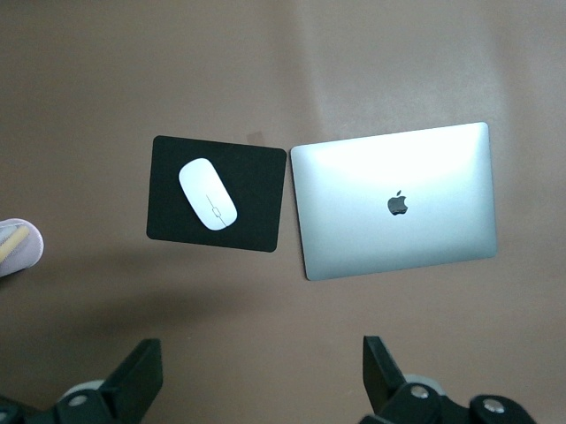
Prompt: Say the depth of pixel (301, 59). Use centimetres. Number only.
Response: 51

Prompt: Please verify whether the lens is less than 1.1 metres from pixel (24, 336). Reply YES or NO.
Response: YES.

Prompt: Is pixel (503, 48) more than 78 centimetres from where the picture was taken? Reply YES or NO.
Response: NO.

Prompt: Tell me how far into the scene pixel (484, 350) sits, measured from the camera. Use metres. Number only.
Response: 0.55

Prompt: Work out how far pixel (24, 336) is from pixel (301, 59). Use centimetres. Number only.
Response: 62

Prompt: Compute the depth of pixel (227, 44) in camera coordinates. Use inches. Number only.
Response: 20

